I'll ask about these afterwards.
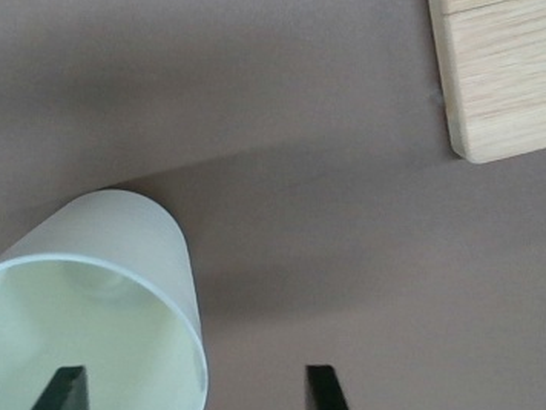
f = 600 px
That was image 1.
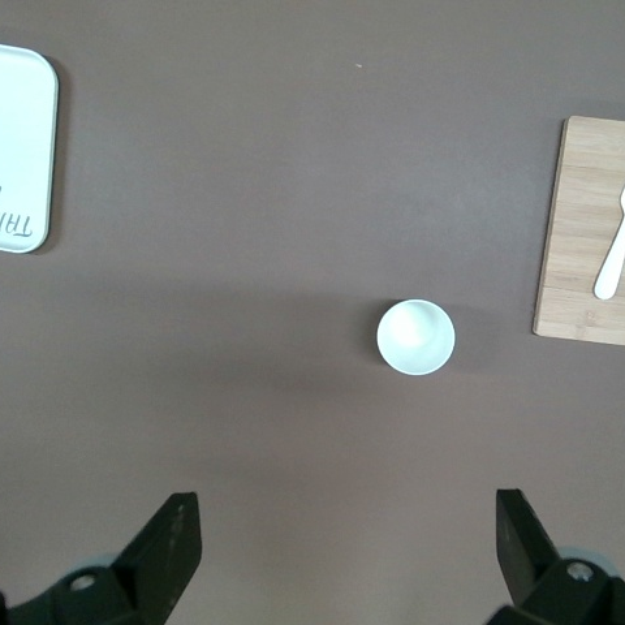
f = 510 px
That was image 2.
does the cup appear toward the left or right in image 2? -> right
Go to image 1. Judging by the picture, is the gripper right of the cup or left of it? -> right
